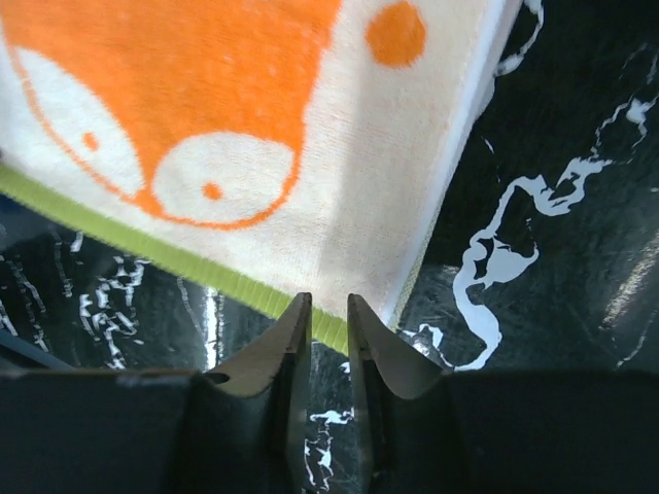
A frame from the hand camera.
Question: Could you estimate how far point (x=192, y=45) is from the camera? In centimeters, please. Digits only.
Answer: 14.7

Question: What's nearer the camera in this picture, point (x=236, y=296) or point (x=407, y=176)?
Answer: point (x=407, y=176)

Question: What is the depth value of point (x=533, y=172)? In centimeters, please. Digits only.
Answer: 12.9

